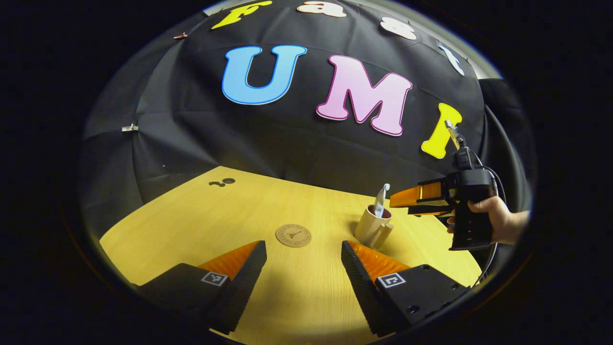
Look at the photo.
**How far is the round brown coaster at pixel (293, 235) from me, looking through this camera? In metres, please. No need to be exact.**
Roughly 0.35 m from the viewpoint.

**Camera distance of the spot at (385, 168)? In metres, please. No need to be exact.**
Somewhere near 0.62 m.

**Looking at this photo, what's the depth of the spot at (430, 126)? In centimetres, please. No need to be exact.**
Somewhere near 50 cm.

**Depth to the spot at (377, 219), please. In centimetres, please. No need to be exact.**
Around 32 cm.

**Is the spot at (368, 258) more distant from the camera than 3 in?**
yes

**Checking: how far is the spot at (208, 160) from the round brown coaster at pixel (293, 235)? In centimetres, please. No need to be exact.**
I'd say 58 cm.

